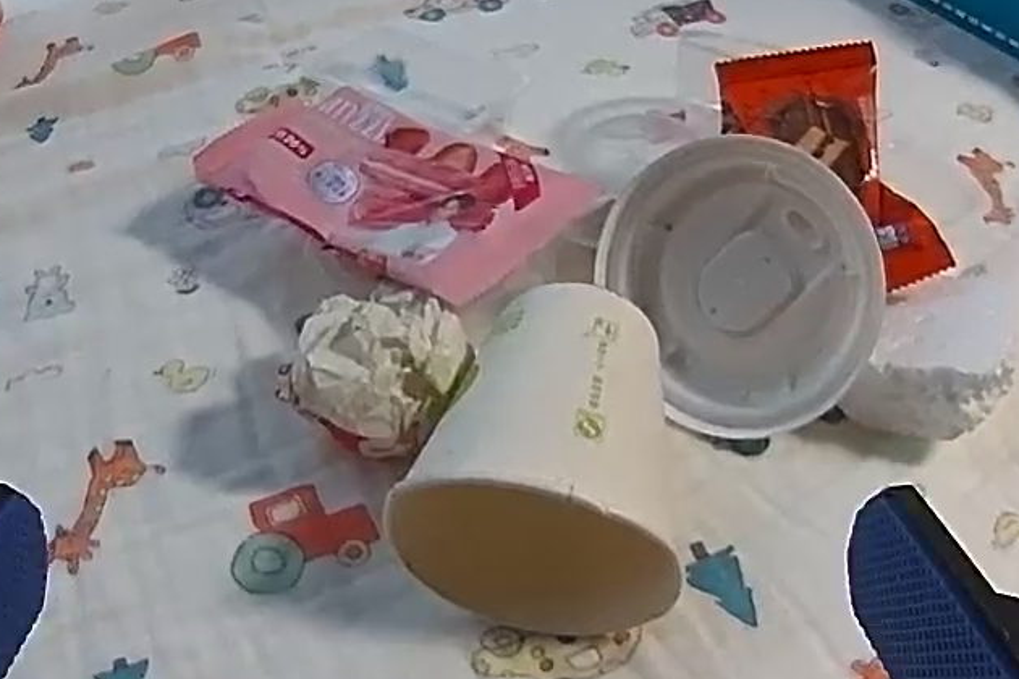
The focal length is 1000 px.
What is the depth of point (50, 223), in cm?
39.3
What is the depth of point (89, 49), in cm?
49.6
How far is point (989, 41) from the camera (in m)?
0.48
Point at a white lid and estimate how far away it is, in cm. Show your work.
Pixel: (743, 244)
Edge pixels: (678, 149), (822, 415)
Size in the image = √((822 − 678)² + (415 − 149)²) = 302 px
True size ≈ 9.6 cm
Depth = focal length × true size / size in the image = 1000 × 9.6 / 302 = 31.8 cm
